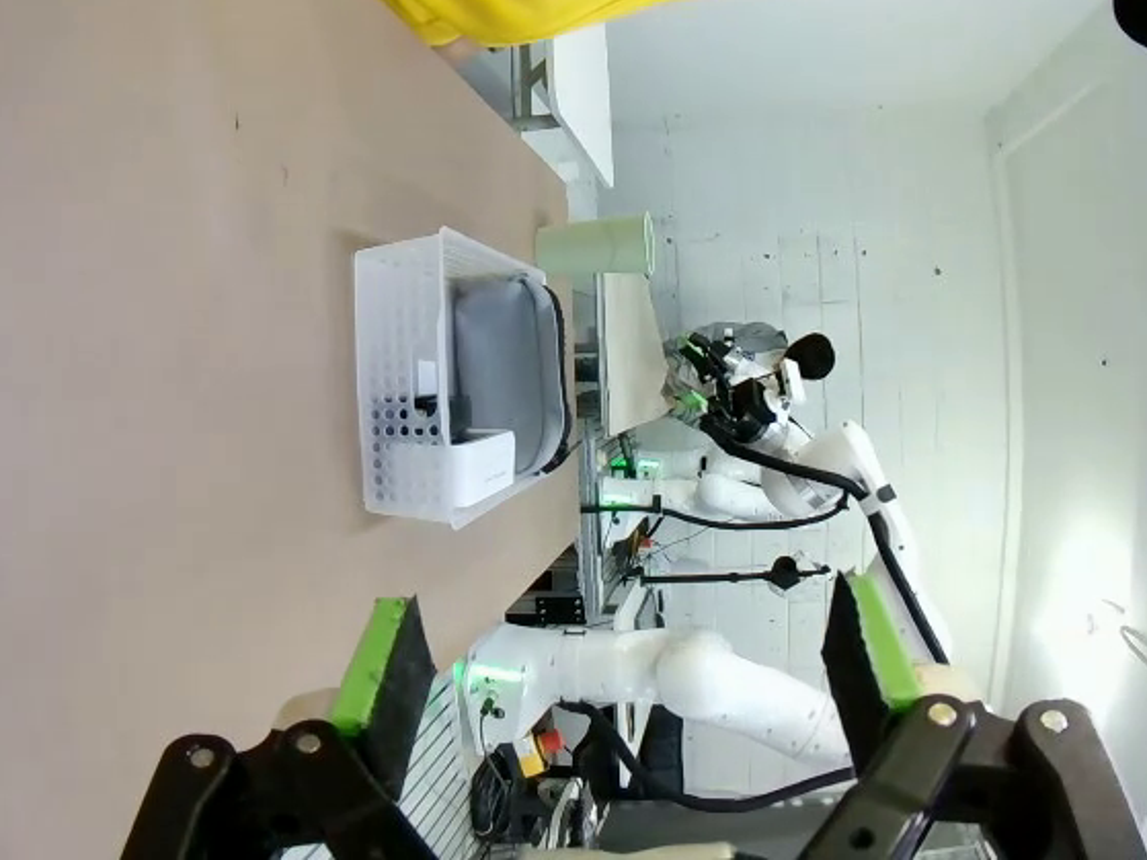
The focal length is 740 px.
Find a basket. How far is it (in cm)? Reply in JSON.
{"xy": [390, 368], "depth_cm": 52.1}
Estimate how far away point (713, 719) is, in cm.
97.3
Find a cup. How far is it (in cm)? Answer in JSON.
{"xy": [600, 245], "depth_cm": 98.9}
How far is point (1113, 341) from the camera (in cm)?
251.3
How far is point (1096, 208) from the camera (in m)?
2.561
